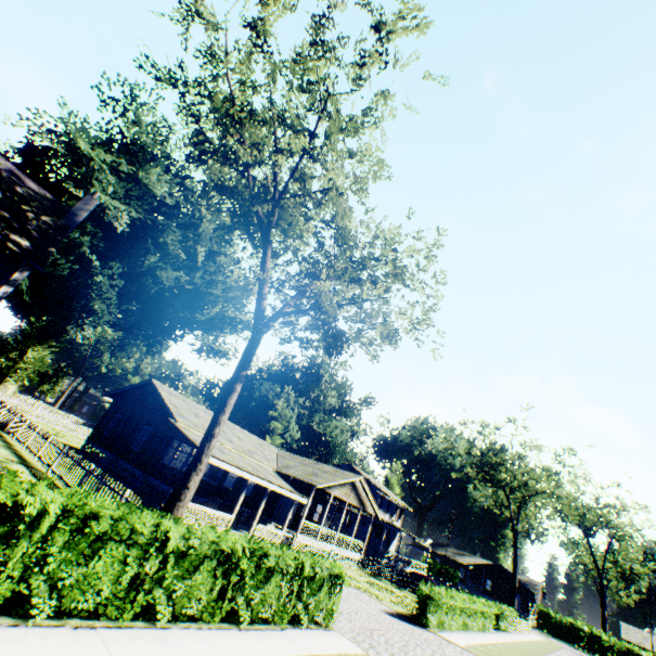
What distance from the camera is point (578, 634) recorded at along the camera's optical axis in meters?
49.2

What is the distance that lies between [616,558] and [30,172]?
102 metres

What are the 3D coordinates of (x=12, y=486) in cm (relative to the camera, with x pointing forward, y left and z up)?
(541, 482, -242)

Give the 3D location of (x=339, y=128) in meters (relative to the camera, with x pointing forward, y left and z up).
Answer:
(10.79, -0.38, 6.27)

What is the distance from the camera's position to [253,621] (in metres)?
9.60

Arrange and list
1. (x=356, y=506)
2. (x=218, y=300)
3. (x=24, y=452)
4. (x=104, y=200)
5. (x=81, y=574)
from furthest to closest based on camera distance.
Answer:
(x=218, y=300), (x=104, y=200), (x=356, y=506), (x=24, y=452), (x=81, y=574)

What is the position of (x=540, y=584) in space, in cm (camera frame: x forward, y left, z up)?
(6520, -3980, -4809)

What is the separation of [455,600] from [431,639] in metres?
5.42

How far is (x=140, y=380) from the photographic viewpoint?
78954 millimetres

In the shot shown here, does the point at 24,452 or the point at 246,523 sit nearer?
the point at 24,452

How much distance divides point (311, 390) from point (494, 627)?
1738 inches

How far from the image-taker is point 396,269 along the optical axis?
22.5 m

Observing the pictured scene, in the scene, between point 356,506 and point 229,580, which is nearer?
point 229,580

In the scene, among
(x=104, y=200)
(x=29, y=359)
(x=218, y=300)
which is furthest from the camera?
(x=218, y=300)

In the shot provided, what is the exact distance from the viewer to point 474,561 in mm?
71215

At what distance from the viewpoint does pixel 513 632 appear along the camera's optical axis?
32.8 meters

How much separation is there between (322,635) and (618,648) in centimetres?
6338

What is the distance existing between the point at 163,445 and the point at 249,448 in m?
7.72

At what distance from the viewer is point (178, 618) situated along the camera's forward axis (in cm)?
784

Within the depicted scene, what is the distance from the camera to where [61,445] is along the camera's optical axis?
17498 millimetres

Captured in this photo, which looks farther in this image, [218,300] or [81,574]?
[218,300]

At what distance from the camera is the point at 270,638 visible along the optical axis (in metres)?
8.76

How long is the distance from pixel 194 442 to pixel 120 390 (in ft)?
41.9
